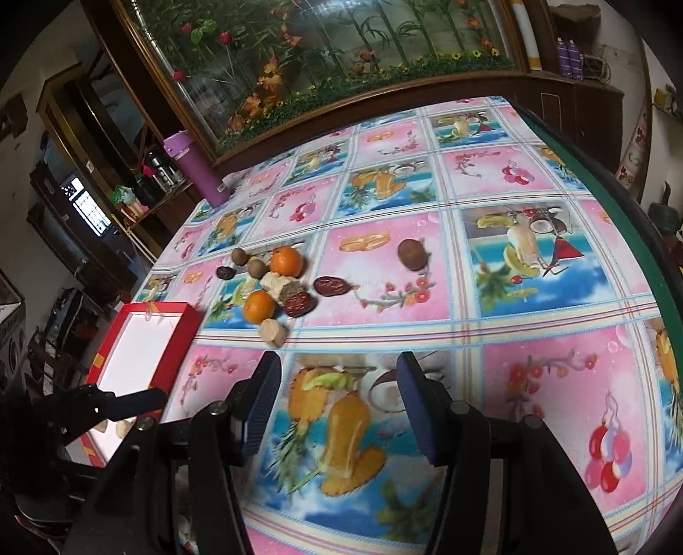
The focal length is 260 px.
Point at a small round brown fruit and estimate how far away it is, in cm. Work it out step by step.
Location: (411, 251)
Opposite edges: (404, 239), (419, 269)
Span in the image = √((419 - 404)² + (269 - 239)²) = 34 px
Real span ≈ 2.8 cm
Depth = focal length × real span / span in the image = 260 × 2.8 / 34 = 21.4 cm
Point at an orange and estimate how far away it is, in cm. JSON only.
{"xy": [259, 305], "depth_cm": 22.9}
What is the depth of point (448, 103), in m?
0.400
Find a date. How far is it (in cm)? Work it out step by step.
Location: (331, 286)
Opposite edges: (313, 286), (350, 286)
Span in the image = 350 - 313 = 37 px
Real span ≈ 3.3 cm
Depth = focal length × real span / span in the image = 260 × 3.3 / 37 = 23.2 cm
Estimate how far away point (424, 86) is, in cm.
86.7
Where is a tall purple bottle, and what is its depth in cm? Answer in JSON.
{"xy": [181, 147], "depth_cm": 44.9}
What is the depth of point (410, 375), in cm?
9.7
